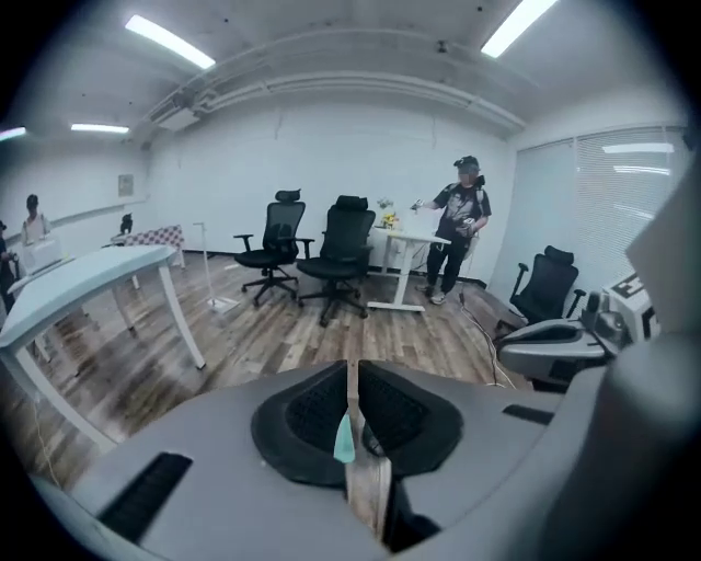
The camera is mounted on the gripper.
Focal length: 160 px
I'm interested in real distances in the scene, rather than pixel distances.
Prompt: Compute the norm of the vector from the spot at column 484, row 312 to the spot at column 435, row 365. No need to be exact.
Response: I'd say 130 cm.

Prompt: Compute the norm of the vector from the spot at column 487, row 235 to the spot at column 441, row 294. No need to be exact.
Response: I'd say 155 cm.

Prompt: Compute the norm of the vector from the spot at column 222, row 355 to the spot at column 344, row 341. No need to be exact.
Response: I'd say 87 cm.

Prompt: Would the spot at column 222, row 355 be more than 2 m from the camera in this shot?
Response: No

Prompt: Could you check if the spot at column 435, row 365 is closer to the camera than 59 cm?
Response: No

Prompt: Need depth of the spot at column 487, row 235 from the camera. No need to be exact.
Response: 224 cm from the camera.

